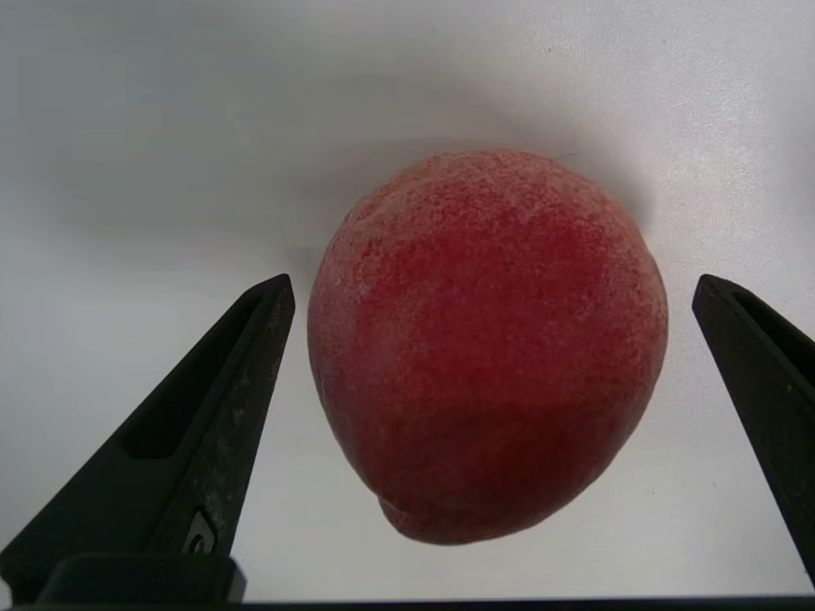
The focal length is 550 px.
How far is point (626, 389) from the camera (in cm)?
8.6
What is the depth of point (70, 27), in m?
0.12
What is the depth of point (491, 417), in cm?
7.9
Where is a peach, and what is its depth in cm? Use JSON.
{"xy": [485, 357], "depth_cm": 7.9}
